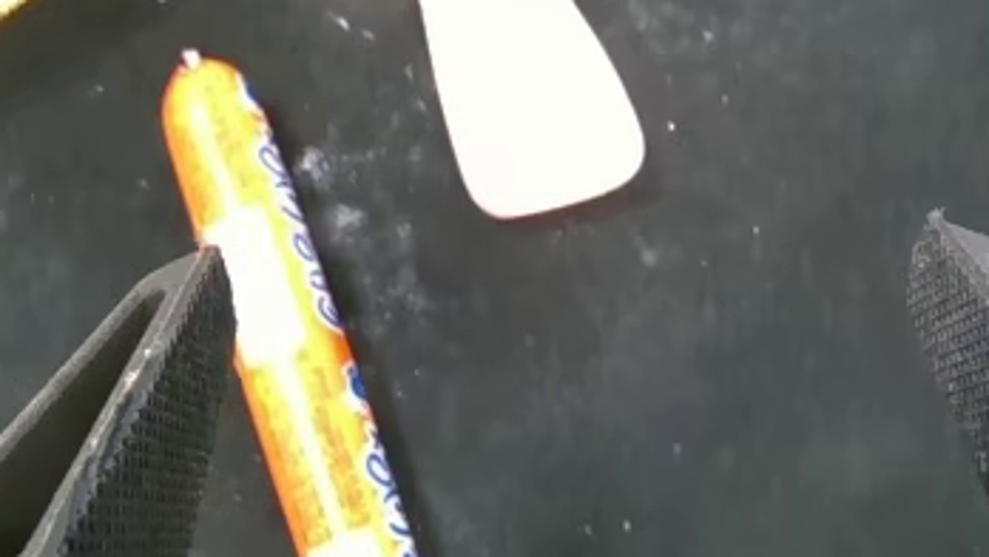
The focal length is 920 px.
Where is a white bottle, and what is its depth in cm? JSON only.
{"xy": [549, 143], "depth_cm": 26.4}
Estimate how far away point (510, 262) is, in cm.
27.8
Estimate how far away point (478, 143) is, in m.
0.263
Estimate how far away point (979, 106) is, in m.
0.319
